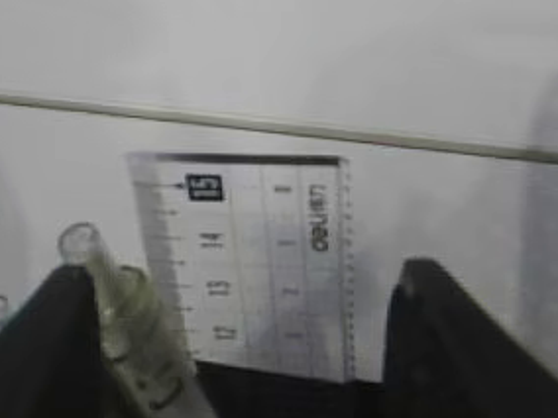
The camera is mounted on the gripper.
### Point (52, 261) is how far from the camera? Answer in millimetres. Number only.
278

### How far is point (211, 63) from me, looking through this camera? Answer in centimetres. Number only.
30.3

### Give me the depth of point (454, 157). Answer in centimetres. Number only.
29.4

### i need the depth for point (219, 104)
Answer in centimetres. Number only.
29.8

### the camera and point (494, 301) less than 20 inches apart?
Yes

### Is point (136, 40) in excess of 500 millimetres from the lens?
No

